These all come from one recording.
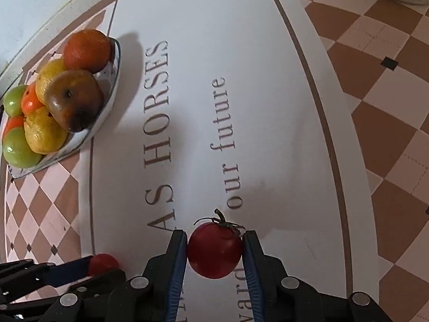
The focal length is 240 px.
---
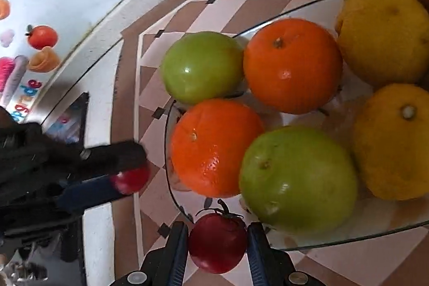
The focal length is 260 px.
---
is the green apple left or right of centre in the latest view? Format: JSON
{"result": "right"}
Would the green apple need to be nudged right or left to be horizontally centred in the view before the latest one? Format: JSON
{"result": "right"}
